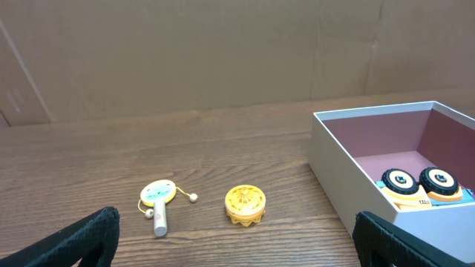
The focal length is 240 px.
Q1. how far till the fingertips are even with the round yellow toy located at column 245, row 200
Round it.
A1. 17cm

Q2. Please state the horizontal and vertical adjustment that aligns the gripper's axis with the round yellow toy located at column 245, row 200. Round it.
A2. 1cm right, then 14cm down

